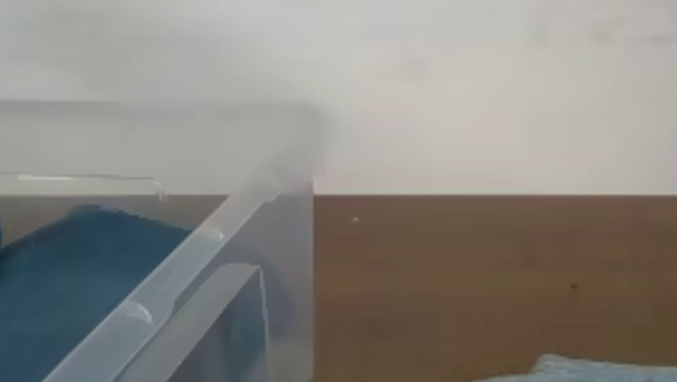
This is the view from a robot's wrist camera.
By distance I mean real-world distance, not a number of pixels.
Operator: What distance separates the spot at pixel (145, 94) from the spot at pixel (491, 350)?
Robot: about 35 cm
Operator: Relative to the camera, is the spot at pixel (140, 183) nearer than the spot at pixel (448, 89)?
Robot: yep
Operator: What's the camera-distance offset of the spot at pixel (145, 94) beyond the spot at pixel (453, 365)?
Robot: about 22 cm
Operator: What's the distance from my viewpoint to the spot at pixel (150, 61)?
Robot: about 64 cm
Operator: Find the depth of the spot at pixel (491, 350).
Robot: about 44 cm
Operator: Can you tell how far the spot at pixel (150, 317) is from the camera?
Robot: about 24 cm
